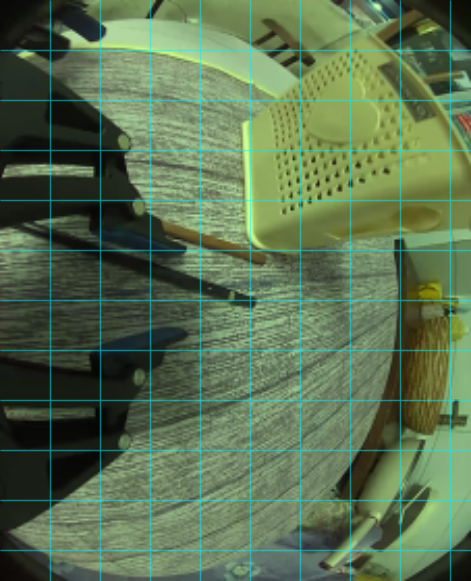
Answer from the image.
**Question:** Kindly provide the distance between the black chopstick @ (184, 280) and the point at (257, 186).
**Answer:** About 9.0 centimetres apart.

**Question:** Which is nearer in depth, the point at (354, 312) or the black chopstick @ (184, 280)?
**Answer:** The closer one is the black chopstick @ (184, 280).

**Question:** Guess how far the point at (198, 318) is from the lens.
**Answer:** I'd estimate 13.6 centimetres.

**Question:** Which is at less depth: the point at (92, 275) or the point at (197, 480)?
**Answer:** Going with the point at (92, 275).

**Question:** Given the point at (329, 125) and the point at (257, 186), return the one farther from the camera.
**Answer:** Looks like the point at (257, 186).

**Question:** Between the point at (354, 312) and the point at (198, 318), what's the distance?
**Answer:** Around 21.0 centimetres, point to point.

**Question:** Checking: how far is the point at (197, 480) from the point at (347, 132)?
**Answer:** Close to 24.7 centimetres.

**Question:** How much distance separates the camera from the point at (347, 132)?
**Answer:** Maybe 8.7 centimetres.

